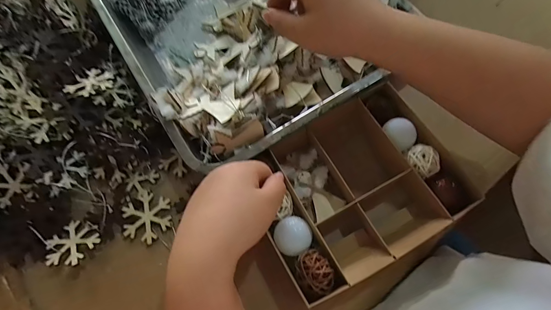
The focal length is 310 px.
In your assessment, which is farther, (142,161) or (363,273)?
(142,161)

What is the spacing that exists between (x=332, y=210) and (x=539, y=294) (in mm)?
184

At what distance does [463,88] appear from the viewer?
262mm

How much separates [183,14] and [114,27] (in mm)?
107

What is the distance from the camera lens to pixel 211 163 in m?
0.33

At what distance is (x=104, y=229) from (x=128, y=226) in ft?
0.08

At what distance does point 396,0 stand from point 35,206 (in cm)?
49.9

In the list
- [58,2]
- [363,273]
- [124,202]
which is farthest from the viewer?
[58,2]

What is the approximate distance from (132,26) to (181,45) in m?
0.07

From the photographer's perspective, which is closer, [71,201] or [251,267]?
[251,267]

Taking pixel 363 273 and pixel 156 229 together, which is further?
pixel 156 229

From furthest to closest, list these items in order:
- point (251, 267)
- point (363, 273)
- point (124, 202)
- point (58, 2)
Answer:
point (58, 2) → point (124, 202) → point (251, 267) → point (363, 273)

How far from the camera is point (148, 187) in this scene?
14.33 inches

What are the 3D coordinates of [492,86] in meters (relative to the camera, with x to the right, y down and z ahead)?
(0.179, -0.056, 0.249)

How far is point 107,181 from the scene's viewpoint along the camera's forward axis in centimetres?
36.4

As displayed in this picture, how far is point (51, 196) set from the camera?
1.156 feet

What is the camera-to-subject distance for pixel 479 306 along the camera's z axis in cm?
22.2

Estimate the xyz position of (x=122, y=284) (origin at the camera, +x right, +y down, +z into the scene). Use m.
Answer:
(-0.162, 0.138, 0.331)

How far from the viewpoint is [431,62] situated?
26.5cm

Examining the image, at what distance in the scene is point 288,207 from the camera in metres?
0.32

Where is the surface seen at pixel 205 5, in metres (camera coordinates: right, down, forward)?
(-0.107, -0.229, 0.474)

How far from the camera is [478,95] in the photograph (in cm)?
25.9

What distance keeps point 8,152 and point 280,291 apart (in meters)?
0.32
